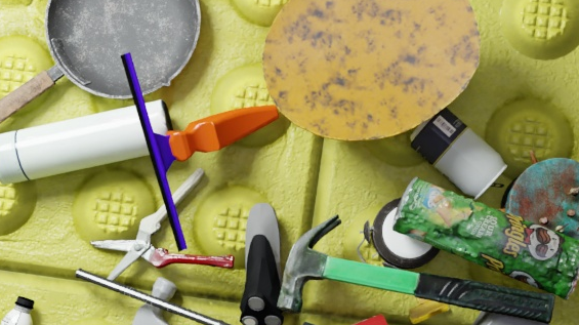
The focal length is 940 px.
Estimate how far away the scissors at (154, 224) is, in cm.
120.8
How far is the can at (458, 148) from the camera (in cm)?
117.4
